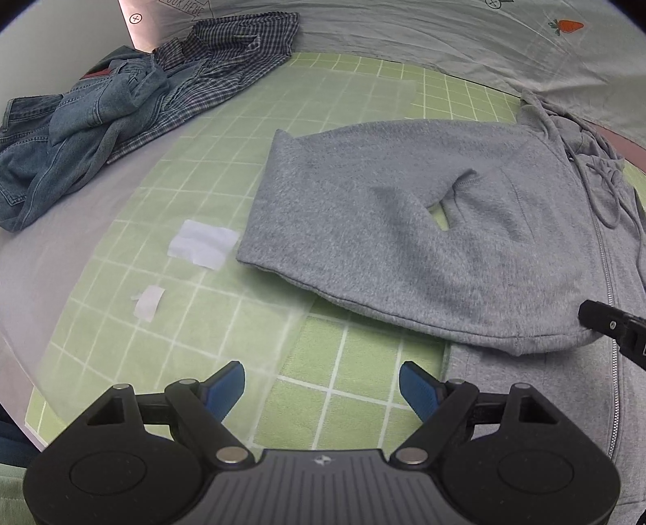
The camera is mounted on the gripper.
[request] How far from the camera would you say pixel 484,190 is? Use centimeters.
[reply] About 25 cm.
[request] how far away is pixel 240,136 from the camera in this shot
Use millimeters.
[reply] About 324 mm from the camera.
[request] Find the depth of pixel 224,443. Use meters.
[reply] Roughly 0.06 m.
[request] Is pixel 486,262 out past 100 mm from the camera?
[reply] Yes.
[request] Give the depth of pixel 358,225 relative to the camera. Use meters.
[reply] The camera is 0.23 m from pixel 358,225.
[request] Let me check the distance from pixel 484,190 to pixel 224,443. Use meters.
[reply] Estimated: 0.28 m.
